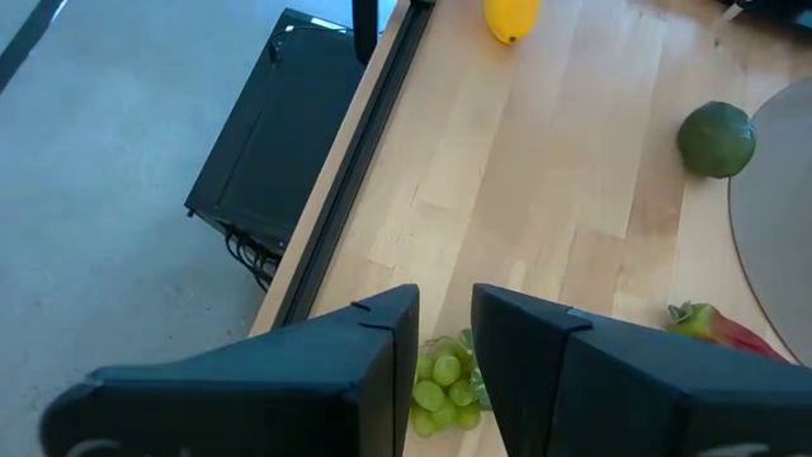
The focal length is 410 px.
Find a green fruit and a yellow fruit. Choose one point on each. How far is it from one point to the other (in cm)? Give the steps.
Green fruit: at (717, 132), depth ≈ 36.8 cm
Yellow fruit: at (503, 20), depth ≈ 40.2 cm
Offset across the image ≈ 22.1 cm
Depth offset = 40.2 − 36.8 = 3.4 cm
Straight-line distance = √(offset across the image² + depth offset²) = √(22.1² + 3.4²) = 22.4 cm
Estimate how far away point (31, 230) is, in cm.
113.7
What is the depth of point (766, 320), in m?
0.37
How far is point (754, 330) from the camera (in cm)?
36.3
